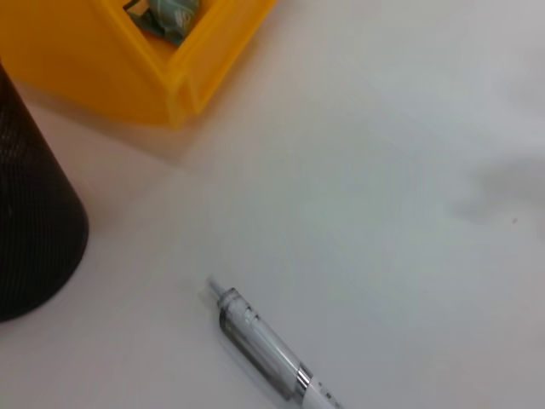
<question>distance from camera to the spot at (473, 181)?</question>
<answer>That's 26.4 cm.</answer>
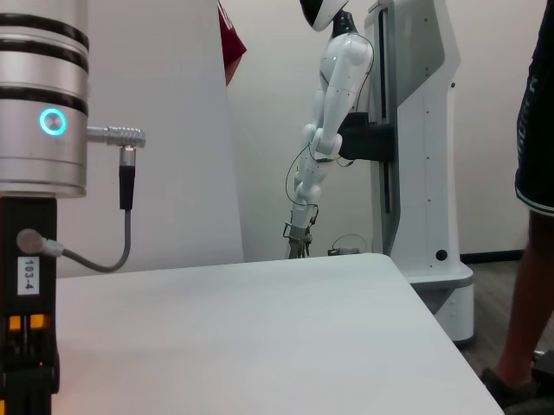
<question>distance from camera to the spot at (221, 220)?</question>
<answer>That's 78.3 cm.</answer>
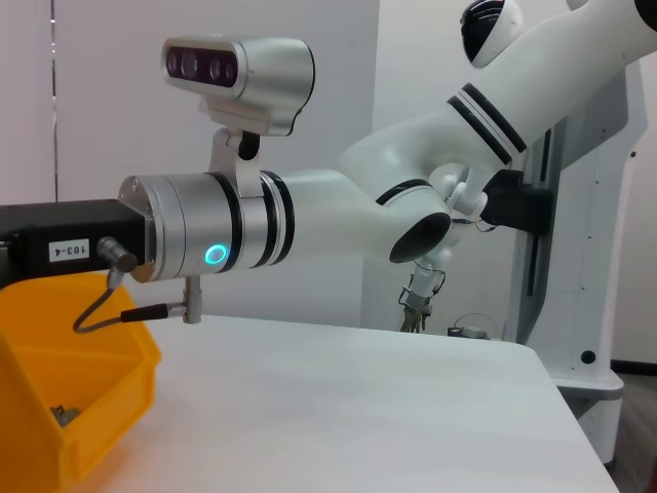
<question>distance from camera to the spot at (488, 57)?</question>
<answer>That's 199.6 cm.</answer>
